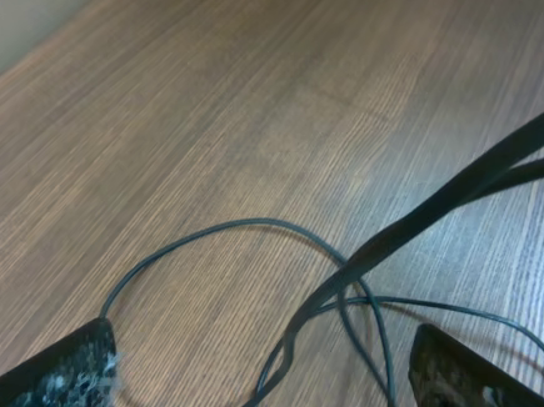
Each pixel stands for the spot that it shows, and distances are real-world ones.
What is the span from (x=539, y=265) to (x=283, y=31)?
1.079ft

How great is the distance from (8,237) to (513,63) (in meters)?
0.488

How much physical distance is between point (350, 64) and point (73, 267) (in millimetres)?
315

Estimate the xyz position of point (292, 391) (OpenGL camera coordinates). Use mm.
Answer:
(12, -116, -251)

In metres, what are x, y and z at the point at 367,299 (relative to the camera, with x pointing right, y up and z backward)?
(0.066, -0.066, -0.281)

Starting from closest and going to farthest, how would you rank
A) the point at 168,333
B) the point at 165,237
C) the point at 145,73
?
the point at 168,333 < the point at 165,237 < the point at 145,73

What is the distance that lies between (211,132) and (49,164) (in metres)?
0.144

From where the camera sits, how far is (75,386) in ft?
0.251

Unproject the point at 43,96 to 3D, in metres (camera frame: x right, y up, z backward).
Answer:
(-0.226, 0.106, -0.394)

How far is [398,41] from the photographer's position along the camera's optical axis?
1.396ft

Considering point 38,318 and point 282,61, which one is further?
point 282,61

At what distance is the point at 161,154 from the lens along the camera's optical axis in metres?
0.352

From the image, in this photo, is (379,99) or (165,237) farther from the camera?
(379,99)

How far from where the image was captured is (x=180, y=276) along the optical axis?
0.292 meters

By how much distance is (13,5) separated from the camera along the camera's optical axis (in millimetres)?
412

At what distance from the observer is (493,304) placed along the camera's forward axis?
278 mm

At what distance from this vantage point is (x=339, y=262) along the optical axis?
296 mm

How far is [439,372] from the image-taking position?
8.2 centimetres

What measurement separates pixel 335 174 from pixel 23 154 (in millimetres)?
276

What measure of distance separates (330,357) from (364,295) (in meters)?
0.049

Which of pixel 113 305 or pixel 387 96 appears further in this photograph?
pixel 387 96

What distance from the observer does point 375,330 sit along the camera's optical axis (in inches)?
10.63

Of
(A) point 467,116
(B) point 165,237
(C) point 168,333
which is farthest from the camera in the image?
(A) point 467,116
